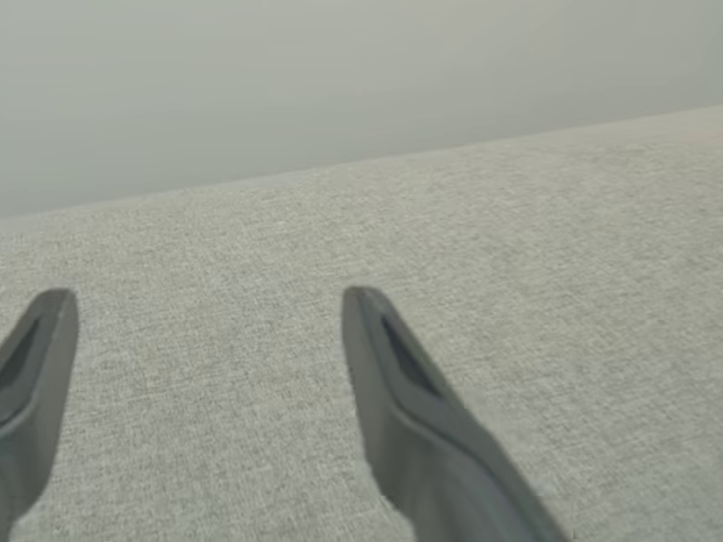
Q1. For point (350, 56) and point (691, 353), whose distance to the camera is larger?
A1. point (350, 56)

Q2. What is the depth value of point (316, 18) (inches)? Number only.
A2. 22.4

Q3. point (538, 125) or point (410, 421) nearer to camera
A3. point (410, 421)

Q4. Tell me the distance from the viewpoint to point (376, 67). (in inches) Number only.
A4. 24.5

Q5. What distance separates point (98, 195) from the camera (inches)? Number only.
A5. 22.4

